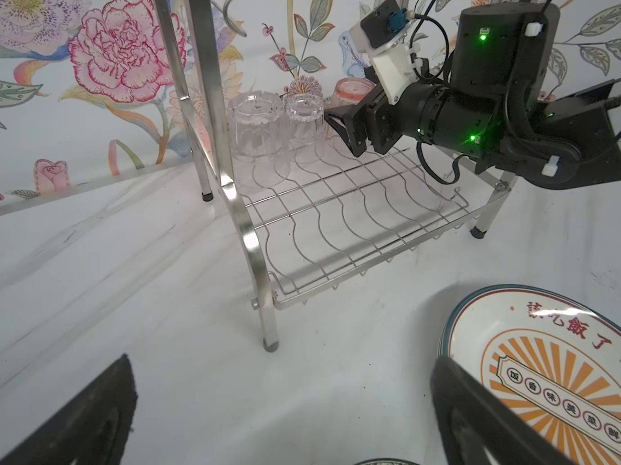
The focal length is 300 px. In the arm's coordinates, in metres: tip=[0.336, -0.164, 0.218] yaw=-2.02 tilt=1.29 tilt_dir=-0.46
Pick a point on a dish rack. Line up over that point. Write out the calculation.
Dish rack: at (352, 211)
Where the gripper would land: below the picture
Gap right in the picture ~ 0.107 m
Gap up in the picture ~ 0.278 m
Picture right, in the arm's axes = (cos(yaw), sin(yaw)) = (cos(-2.02), sin(-2.02)) = (-0.434, -0.901)
Picture up, in the arm's axes = (-sin(yaw), cos(yaw)) = (0.901, -0.434)
Move = gap right * picture right + gap up * picture up = 0.107 * (-0.434, -0.901) + 0.278 * (0.901, -0.434) = (0.204, -0.217) m
New position = tip + move = (0.336, -0.164) + (0.204, -0.217) = (0.540, -0.381) m
Length of the move = sqrt(0.204**2 + (-0.217)**2) = 0.298 m
Lined up to begin with (within 0.02 m)? 0.298 >= 0.02, so no
